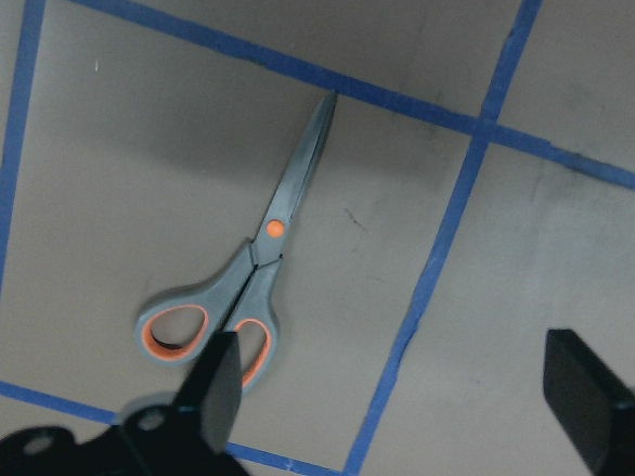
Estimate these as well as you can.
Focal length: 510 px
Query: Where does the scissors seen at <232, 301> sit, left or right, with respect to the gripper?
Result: Left
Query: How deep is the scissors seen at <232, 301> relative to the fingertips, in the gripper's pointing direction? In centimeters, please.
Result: Approximately 12.4 centimeters
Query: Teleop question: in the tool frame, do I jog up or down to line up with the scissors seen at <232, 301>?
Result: Down
